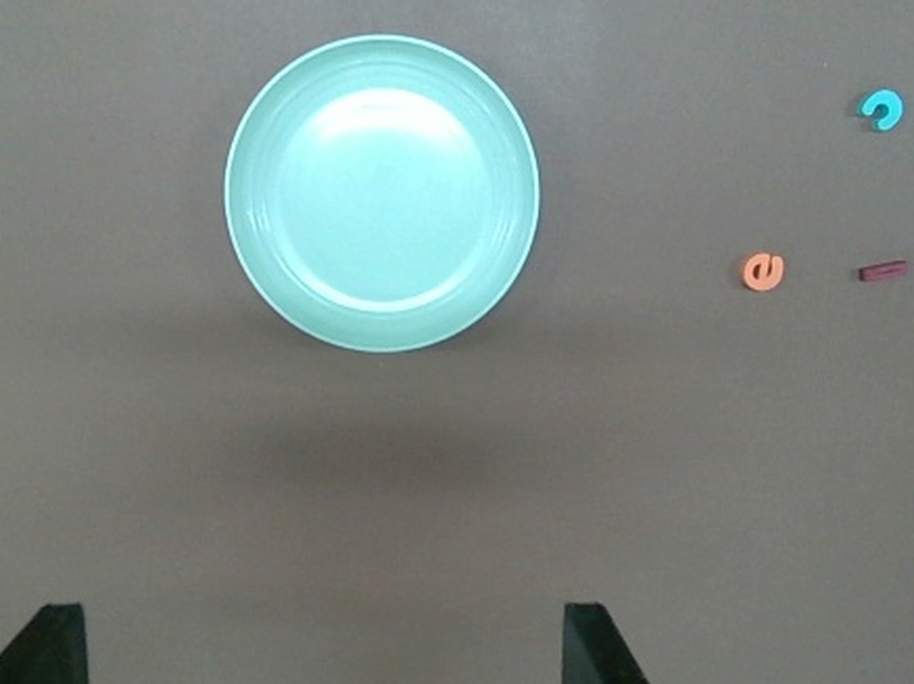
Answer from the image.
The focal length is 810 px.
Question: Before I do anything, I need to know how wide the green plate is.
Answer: 7.7 inches

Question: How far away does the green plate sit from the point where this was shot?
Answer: 20.6 inches

